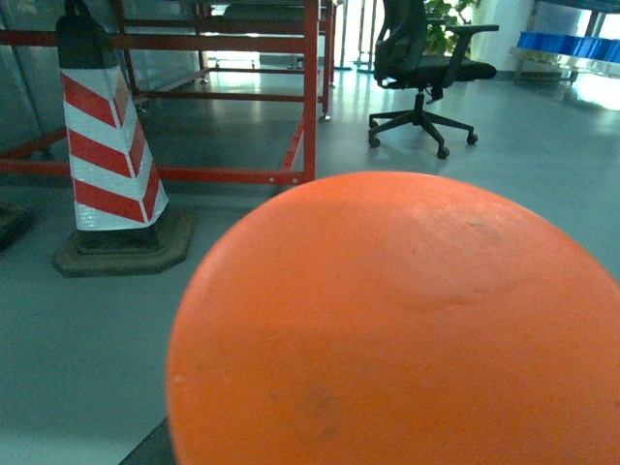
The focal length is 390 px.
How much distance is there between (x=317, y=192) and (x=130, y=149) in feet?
3.590

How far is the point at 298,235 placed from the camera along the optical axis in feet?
0.271

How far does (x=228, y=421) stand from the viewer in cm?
6.1

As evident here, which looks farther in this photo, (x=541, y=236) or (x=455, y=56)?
(x=455, y=56)

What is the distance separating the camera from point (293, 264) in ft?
0.253

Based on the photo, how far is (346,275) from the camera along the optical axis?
0.245 ft

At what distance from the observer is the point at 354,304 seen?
7.0 centimetres

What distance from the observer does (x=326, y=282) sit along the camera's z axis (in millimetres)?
74

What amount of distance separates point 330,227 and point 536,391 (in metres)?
0.048

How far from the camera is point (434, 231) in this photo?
84 millimetres

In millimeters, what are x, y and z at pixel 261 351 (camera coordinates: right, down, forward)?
(-9, 19, 67)

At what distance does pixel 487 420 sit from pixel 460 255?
3.2 cm

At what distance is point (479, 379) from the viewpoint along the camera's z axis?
0.063 metres

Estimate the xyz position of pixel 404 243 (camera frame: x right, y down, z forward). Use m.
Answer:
(0.018, 0.000, 0.081)

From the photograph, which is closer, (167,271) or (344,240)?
(344,240)

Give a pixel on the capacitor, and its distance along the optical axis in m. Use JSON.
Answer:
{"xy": [407, 330], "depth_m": 0.067}

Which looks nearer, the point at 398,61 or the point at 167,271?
the point at 167,271
